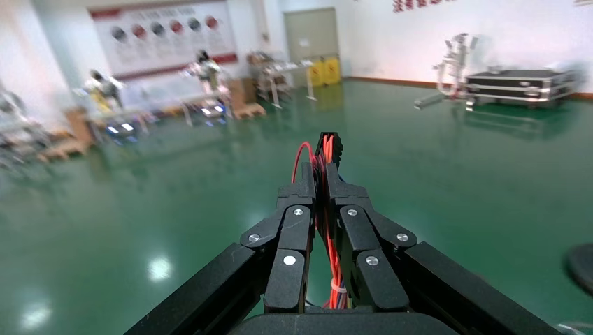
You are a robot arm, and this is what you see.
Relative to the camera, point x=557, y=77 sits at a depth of four hundred thirty-seven centimetres.
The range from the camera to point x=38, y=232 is three hundred eight centimetres.
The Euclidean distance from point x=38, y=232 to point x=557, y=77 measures six hundred eighty-two centimetres.
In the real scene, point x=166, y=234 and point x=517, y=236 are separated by two hundred eighty-four centimetres, point to point.
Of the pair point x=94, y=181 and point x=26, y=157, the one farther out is point x=26, y=157.
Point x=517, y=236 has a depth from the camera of two hundred seventeen centimetres.
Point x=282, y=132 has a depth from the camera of five hundred fifty-five centimetres.
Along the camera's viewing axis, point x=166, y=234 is two hundred seventy-seven centimetres out.
